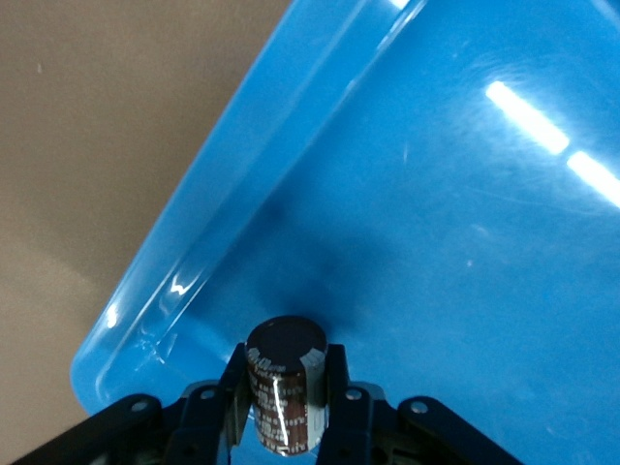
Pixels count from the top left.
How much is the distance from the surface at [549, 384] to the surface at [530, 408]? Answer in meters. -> About 0.017 metres.
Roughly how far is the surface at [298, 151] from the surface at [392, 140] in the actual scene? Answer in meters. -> About 0.031 metres.
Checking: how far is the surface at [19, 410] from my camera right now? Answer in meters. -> About 0.229 metres.
